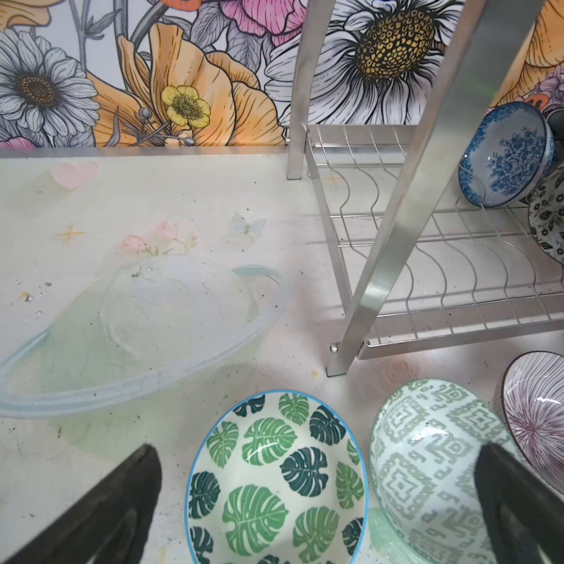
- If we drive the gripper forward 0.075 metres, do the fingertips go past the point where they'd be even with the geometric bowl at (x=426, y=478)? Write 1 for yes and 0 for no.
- 0
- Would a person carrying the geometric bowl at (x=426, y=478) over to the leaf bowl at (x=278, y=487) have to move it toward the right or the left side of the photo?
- left
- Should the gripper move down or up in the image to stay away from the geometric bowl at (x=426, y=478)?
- up
